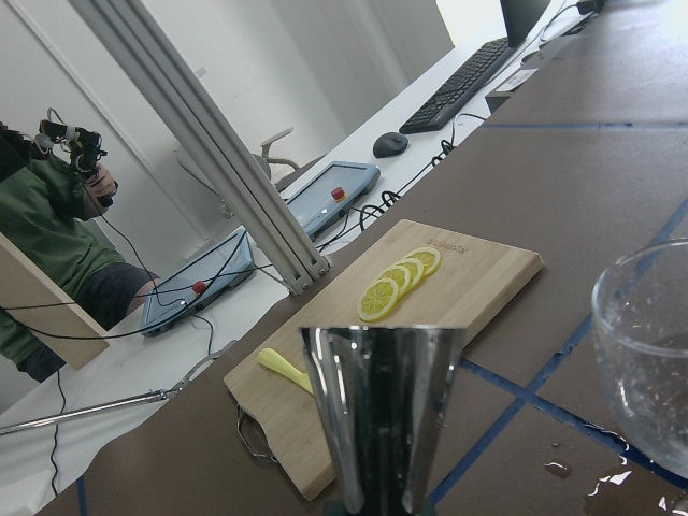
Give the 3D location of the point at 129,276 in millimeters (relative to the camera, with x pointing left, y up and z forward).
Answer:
(625, -46, 1454)

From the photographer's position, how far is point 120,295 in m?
1.416

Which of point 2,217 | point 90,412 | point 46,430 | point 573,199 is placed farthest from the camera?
point 2,217

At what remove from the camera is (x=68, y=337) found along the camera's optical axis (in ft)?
3.767

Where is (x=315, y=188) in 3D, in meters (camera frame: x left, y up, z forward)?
(0.072, 0.179, 1.241)

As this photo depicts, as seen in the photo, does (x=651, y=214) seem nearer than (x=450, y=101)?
Yes

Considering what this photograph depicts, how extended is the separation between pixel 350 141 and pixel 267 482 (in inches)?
45.01

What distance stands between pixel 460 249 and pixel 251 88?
2294 mm

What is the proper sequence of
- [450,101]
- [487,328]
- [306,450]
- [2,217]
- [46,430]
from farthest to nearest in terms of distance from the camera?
[2,217], [450,101], [46,430], [487,328], [306,450]

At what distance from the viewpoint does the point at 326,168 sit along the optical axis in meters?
1.312

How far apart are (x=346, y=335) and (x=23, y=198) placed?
5.281ft

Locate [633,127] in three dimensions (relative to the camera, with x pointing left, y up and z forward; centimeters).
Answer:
(-36.4, 16.8, 62.7)

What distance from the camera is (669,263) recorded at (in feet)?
0.675

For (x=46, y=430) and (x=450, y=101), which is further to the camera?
(x=450, y=101)

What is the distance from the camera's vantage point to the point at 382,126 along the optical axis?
144.1 cm

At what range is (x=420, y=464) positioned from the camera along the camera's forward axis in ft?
0.351

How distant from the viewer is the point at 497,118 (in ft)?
2.789

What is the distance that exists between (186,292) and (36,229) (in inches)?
24.44

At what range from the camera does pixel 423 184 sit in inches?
31.56

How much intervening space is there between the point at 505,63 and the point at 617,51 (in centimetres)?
50.8

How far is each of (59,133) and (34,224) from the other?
0.438 m

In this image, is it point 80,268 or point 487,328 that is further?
point 80,268

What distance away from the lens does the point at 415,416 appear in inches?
4.20
